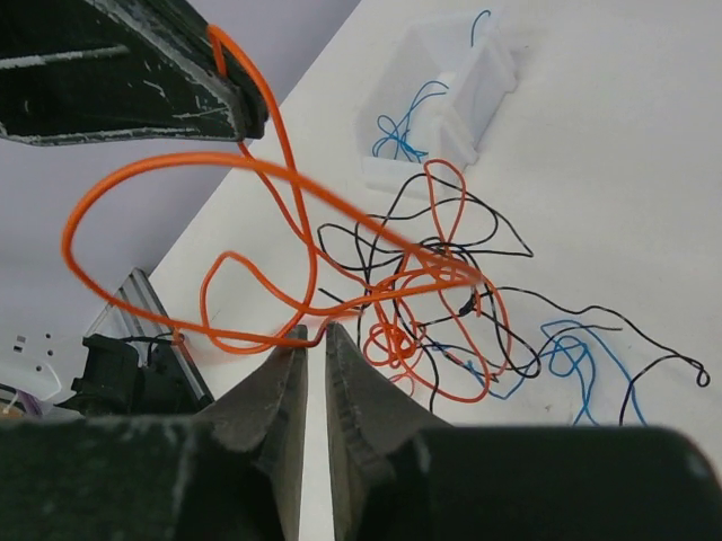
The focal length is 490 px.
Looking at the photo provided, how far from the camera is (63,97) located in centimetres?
13.3

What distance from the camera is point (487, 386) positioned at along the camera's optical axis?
1.301 feet

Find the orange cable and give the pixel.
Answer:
(169, 161)

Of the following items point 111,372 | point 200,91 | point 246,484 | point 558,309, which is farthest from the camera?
point 111,372

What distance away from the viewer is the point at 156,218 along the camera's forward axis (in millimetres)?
781

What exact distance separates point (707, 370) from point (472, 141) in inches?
10.60

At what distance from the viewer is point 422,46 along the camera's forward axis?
542mm

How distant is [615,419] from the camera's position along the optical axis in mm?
342

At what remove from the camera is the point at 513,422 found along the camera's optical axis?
14.75 inches

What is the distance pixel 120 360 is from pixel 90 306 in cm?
35.8

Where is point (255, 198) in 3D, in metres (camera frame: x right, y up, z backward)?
(-0.156, 0.104, -0.689)

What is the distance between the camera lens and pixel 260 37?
0.76 meters

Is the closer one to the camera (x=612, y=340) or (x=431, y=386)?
(x=612, y=340)

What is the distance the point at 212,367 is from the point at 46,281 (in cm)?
37.8

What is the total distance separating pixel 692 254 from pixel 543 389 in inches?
5.52

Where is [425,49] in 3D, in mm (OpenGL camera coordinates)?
(68, 245, -545)

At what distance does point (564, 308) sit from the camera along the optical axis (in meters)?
0.39

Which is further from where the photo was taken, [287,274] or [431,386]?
[287,274]
